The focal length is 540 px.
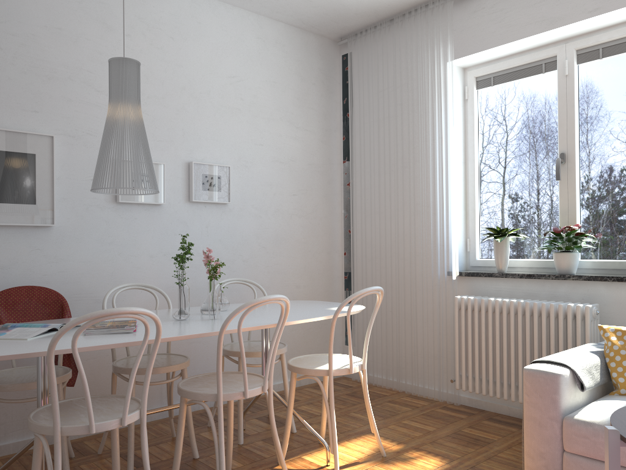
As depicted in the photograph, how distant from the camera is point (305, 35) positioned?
448 centimetres

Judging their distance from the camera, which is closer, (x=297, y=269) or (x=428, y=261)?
(x=428, y=261)

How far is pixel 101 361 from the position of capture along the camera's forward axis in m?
3.33

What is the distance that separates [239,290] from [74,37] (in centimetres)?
196

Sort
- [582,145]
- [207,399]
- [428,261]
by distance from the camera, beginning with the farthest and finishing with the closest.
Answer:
[428,261]
[582,145]
[207,399]

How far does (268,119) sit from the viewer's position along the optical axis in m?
4.21

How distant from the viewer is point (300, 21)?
430 cm

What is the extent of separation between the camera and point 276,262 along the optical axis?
425 centimetres

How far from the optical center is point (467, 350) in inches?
142

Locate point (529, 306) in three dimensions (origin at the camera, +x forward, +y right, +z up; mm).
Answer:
(3242, 1293, -369)

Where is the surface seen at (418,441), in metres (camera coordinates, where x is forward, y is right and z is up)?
(3.10, 0.60, -1.13)

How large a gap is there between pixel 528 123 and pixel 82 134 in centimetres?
291

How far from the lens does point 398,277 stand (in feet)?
13.6

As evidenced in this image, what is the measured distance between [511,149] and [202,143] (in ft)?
7.17

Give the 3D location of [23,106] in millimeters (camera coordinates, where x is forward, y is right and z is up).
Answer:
(3053, -1630, 775)

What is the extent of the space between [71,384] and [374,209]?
2.50 meters

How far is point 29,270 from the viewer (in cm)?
306

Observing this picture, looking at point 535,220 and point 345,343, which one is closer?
point 535,220

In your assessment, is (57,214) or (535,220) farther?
(535,220)

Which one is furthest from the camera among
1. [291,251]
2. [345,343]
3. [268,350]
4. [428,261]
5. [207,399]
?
[345,343]

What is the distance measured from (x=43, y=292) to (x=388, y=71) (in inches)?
114

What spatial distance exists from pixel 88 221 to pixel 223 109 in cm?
128

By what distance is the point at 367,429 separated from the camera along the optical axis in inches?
130
